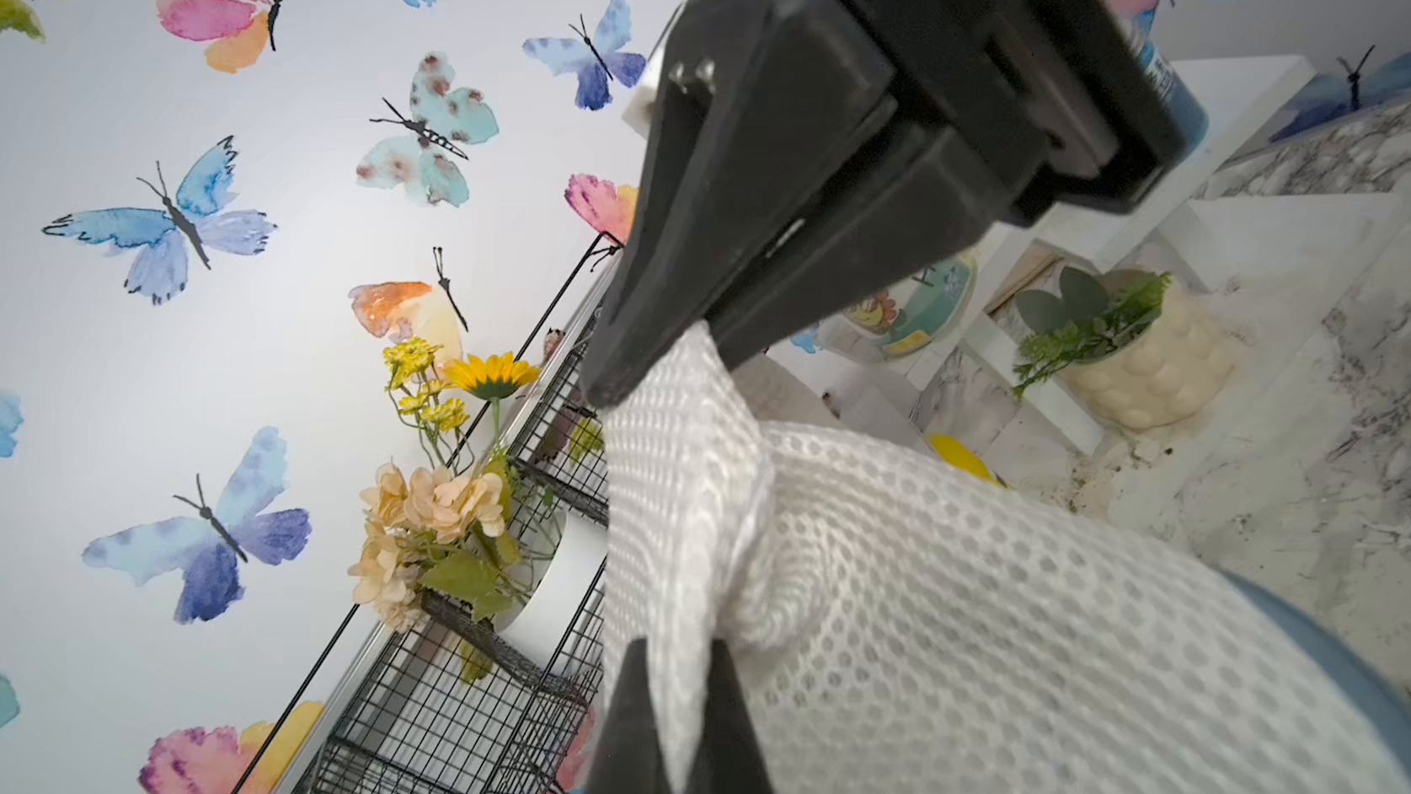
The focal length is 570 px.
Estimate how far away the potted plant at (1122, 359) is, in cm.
41.5
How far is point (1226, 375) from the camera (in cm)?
41.7
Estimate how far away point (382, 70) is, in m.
0.541
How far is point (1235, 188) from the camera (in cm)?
52.4
